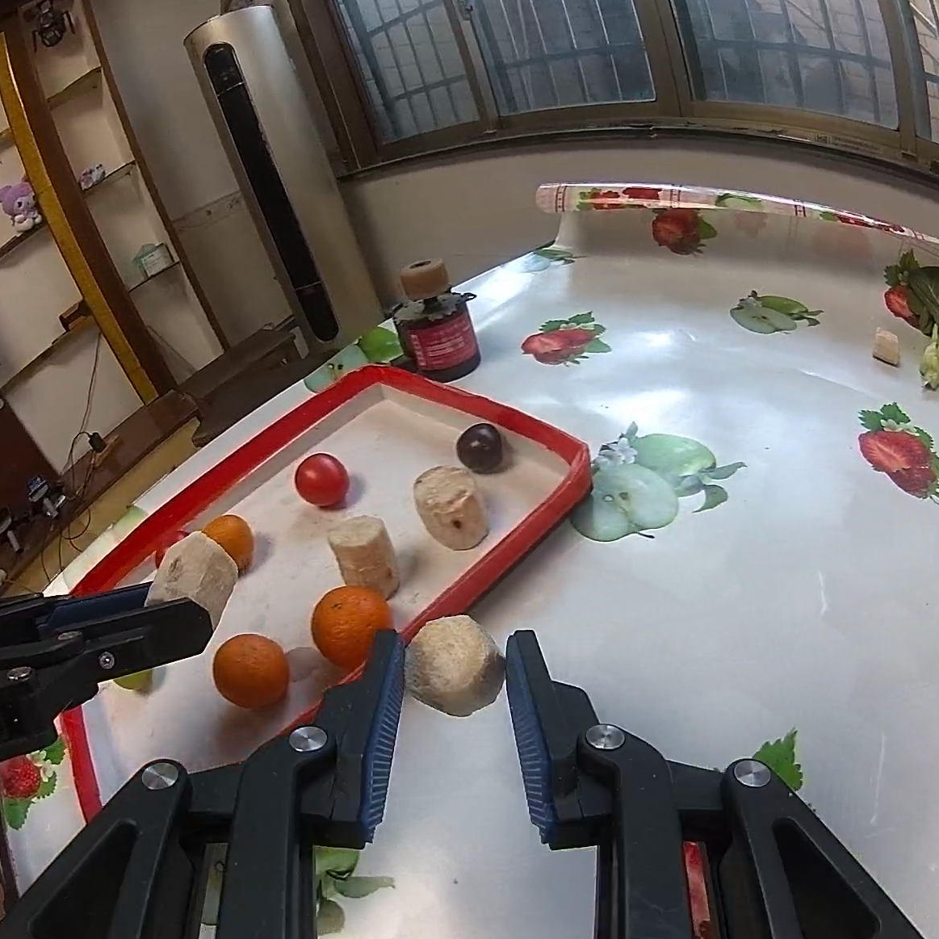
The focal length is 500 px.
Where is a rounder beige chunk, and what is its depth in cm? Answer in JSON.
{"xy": [449, 505], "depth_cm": 23.2}
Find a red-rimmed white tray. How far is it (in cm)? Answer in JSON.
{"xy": [387, 421], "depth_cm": 34.6}
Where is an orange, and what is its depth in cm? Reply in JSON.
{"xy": [350, 614], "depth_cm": 19.7}
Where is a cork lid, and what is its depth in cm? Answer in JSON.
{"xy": [422, 278], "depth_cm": 32.0}
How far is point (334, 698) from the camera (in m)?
0.095
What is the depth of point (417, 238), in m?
1.730
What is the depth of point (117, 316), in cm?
150.3
